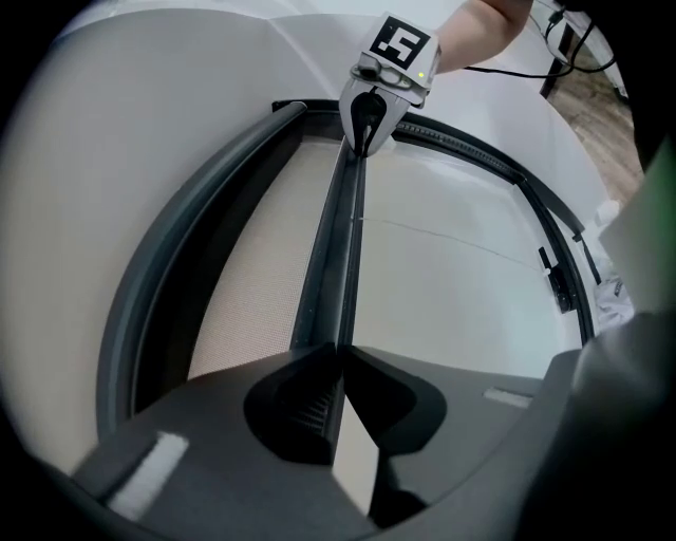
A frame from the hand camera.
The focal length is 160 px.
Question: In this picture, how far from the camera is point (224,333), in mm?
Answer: 169 millimeters

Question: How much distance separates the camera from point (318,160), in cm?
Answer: 35 centimeters

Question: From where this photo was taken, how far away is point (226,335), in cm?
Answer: 17 centimeters

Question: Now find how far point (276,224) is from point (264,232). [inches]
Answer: 1 inch

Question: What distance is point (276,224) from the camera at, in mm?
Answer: 249 millimeters

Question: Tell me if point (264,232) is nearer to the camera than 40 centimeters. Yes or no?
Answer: yes

